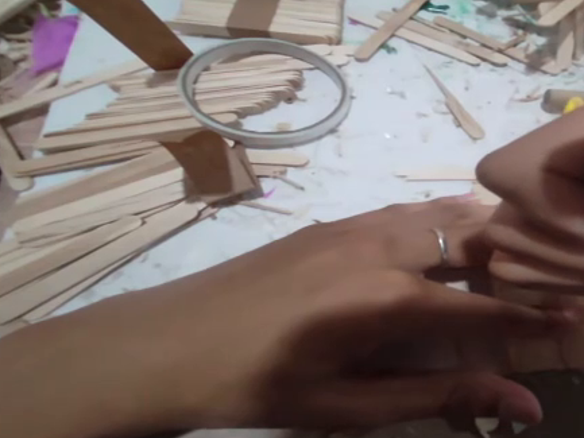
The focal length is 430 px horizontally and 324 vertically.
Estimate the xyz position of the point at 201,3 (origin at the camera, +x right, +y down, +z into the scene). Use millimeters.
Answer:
(-48, -167, 283)

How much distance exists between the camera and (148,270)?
0.226 m

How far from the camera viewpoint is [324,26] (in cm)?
26.2

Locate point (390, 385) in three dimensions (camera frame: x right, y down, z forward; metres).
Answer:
(0.029, 0.068, 0.130)

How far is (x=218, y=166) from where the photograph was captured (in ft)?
0.725

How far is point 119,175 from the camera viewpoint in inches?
9.50

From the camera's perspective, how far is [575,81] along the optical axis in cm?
22.2

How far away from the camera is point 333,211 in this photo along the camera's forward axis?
218 millimetres

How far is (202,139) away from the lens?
22.0cm

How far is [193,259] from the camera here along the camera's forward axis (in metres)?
0.222

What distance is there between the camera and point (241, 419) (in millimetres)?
139

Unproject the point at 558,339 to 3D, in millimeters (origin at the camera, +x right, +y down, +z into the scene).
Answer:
(101, 64, 146)
